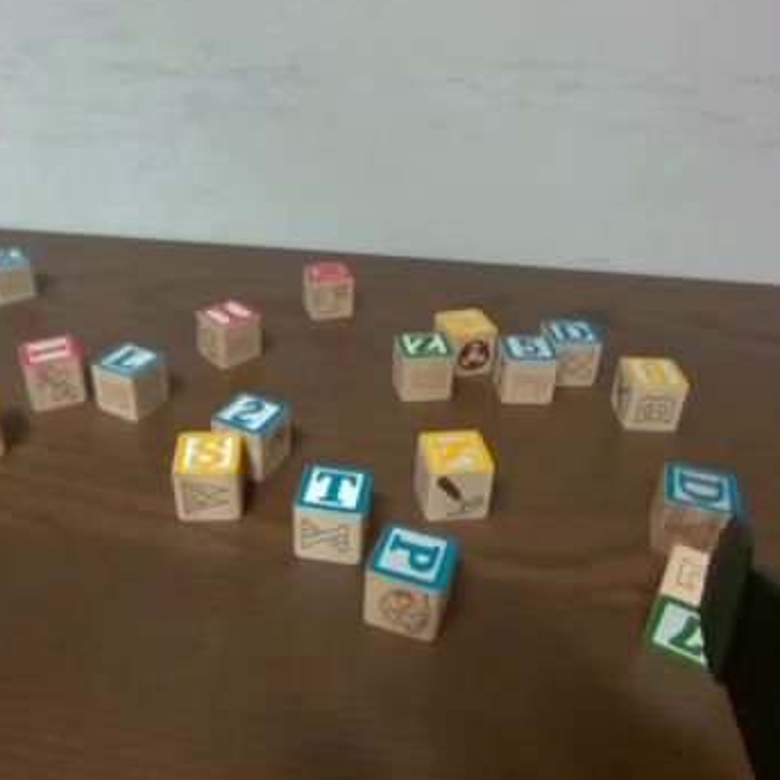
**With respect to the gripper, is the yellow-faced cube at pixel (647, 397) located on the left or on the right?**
right

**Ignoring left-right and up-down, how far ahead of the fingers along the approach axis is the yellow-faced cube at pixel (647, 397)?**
about 11 inches

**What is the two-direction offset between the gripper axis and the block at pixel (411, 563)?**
right 1 inch and down 4 inches

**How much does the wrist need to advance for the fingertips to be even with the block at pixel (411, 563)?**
about 6 inches

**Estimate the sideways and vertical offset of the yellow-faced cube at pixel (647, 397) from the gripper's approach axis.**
right 7 inches and down 4 inches

